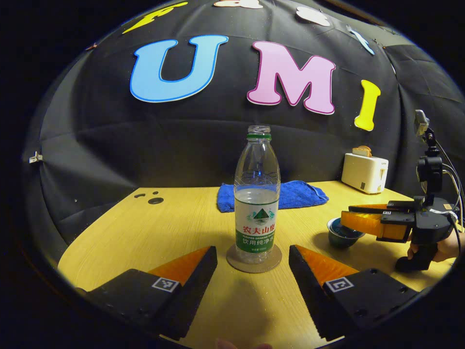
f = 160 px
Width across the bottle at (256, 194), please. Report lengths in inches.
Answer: about 2.2 inches
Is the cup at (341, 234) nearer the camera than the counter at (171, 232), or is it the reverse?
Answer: the cup
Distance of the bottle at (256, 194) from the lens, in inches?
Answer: about 7.1 inches
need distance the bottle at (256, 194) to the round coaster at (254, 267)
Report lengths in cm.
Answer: about 13.9 centimetres
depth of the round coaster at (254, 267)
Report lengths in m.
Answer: about 0.206 metres
